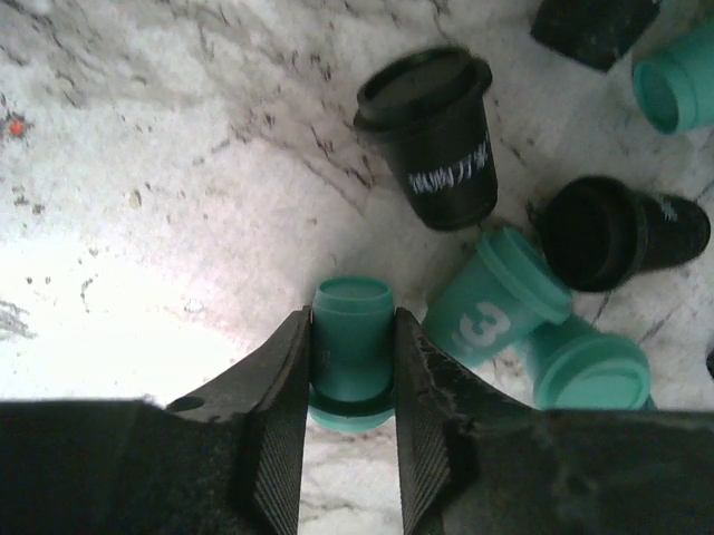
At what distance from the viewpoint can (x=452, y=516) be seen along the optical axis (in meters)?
0.062

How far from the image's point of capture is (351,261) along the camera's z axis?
5.95 inches

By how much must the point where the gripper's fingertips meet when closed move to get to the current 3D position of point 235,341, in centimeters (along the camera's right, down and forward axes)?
(-3.9, 0.8, 1.0)

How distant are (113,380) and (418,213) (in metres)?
0.126

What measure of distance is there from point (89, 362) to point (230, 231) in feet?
0.239

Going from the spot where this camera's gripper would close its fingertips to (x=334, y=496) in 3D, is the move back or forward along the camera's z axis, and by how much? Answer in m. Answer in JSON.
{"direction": "forward", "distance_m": 0.051}

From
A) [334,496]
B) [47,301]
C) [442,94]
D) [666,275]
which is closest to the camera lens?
[442,94]

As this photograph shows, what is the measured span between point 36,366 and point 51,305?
1.04 inches

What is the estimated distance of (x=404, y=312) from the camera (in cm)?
13.9

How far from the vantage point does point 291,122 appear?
129 mm

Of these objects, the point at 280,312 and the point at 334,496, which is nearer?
the point at 280,312

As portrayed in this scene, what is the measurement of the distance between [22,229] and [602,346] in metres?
0.179

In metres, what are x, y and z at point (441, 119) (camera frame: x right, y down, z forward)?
(0.019, -0.035, 0.102)

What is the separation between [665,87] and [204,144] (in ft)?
0.436

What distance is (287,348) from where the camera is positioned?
0.345ft

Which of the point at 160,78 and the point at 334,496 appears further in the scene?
the point at 334,496

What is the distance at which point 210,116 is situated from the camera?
0.414 feet

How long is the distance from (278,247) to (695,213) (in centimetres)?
13.1

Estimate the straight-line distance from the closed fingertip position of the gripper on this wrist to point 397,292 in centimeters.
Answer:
2.4

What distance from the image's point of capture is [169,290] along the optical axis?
14.7 cm

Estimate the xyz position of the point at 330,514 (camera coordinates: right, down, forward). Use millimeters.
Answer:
(-14, 115, 205)

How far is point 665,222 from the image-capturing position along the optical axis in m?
0.127

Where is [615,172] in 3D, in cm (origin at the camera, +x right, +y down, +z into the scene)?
(8.7, -3.3, 14.8)

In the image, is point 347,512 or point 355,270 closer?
point 355,270

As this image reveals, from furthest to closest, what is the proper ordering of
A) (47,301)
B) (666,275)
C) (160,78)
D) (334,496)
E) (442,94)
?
(334,496), (666,275), (47,301), (160,78), (442,94)

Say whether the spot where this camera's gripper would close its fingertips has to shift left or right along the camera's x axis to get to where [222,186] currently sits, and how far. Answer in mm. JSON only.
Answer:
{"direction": "left", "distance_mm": 37}

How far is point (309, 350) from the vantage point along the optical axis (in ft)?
0.370
